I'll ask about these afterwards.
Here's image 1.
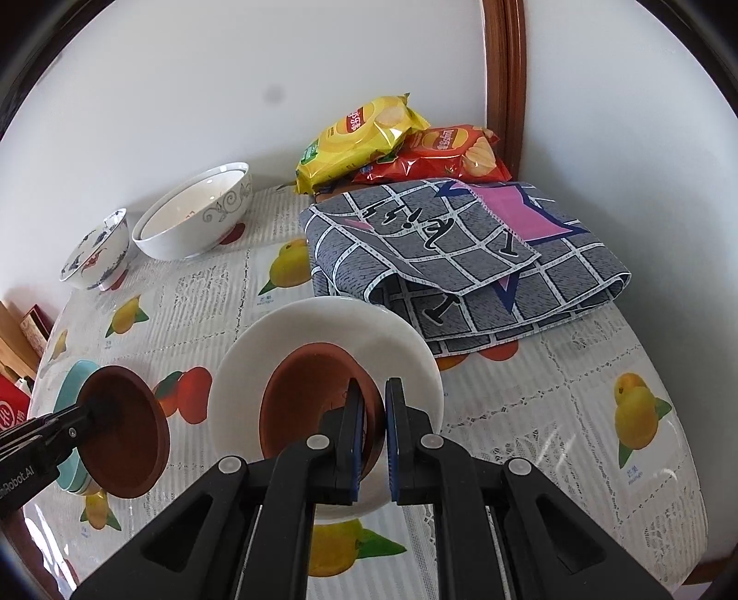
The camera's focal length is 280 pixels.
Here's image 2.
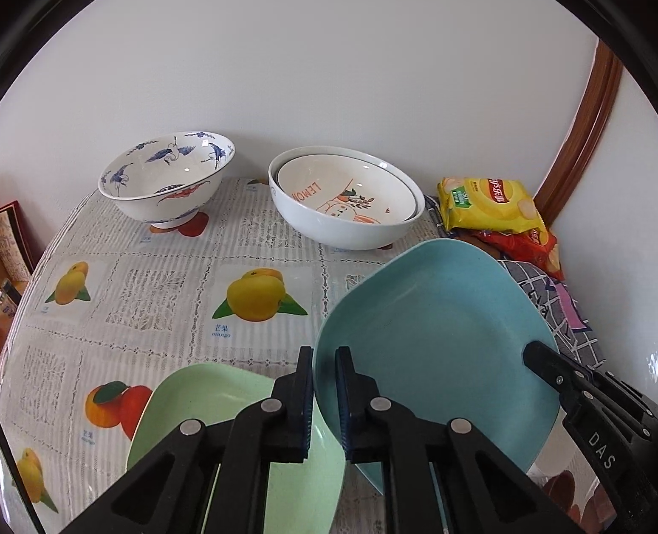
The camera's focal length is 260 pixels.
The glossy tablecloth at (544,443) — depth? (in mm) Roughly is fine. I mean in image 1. approximately 149 mm
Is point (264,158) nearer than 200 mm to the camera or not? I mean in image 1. no
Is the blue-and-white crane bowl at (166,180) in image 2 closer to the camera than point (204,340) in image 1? no
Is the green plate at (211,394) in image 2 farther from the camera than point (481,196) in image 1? no
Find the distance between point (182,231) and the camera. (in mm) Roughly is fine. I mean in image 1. approximately 260 mm
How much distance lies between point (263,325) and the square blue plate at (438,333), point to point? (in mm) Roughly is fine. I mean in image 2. approximately 152 mm
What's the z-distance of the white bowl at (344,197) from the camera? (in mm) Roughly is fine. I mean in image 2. approximately 376 mm
